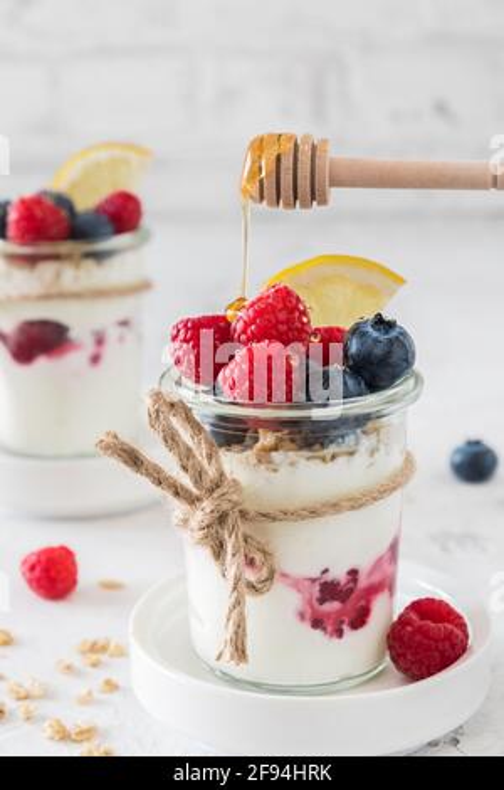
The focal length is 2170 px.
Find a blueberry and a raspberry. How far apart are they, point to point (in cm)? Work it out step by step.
Blueberry: at (378, 352), depth ≈ 66.2 cm
Raspberry: at (427, 639), depth ≈ 69.2 cm
Offset across the image ≈ 9.3 cm
Depth offset = 69.2 - 66.2 = 3.0 cm
Total distance = sqrt(offset across the image^2 + depth offset^2) = sqrt(9.3^2 + 3.0^2) = 9.8 cm
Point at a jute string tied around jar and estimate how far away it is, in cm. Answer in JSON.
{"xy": [225, 508], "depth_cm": 66.5}
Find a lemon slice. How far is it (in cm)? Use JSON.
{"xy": [340, 288], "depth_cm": 70.6}
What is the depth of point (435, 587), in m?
0.76
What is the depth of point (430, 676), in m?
0.69
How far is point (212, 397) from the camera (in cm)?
66.7
